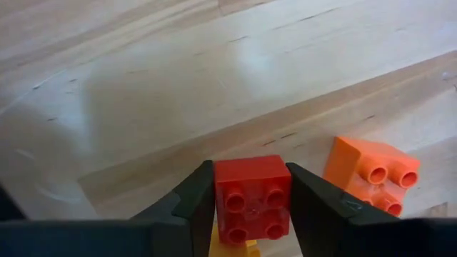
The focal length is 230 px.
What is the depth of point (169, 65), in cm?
9.4
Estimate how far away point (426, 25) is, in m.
0.100
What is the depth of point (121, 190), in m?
0.111
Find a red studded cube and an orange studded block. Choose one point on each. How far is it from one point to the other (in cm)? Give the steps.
Red studded cube: at (251, 203), depth ≈ 8.9 cm
Orange studded block: at (371, 175), depth ≈ 10.2 cm
Difference in the image plane ≈ 5.5 cm
Depth difference = 10.2 − 8.9 = 1.3 cm
Distance = √(difference in the image plane² + depth difference²) = √(5.5² + 1.3²) = 5.7 cm
